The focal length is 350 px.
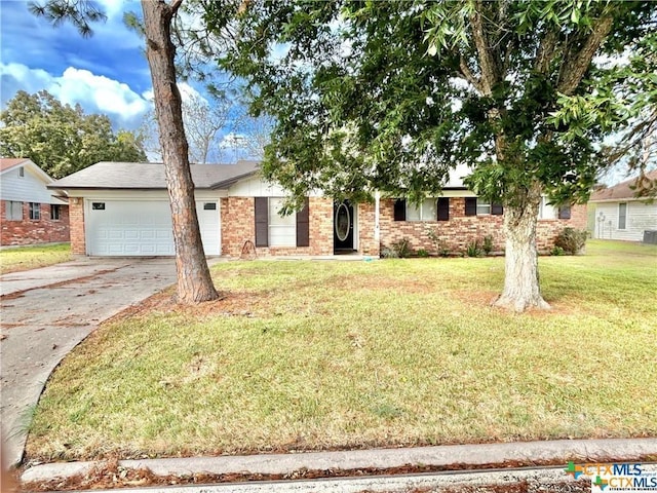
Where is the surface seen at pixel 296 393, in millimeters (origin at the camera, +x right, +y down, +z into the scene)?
(-304, 1385, 3291)

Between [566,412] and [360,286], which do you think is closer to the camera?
[566,412]

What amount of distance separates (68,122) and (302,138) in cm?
3313

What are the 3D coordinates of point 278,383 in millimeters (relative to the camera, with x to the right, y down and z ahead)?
(-496, 1366, 3488)

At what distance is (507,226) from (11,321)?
8.24 m

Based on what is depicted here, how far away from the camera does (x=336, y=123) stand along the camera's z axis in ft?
18.2

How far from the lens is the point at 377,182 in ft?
22.9

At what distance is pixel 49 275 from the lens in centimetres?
1000

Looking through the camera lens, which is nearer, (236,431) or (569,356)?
(236,431)

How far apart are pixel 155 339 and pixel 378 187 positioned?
15.6 ft

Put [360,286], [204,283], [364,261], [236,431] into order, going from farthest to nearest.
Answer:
[364,261]
[360,286]
[204,283]
[236,431]

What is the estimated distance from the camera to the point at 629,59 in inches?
142

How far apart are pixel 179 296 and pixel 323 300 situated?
2709mm

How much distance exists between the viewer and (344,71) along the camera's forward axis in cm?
582

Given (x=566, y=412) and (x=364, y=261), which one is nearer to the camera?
(x=566, y=412)

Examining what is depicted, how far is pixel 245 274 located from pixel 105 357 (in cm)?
557

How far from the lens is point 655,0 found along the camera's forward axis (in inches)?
135

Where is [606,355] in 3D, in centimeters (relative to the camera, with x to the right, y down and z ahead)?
(328, 129, 413)

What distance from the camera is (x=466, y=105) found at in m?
4.75

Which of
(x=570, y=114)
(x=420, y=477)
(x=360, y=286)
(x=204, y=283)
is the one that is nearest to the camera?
(x=420, y=477)

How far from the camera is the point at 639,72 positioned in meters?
3.42

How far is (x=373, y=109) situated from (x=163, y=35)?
4011mm

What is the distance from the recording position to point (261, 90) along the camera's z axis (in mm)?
6242
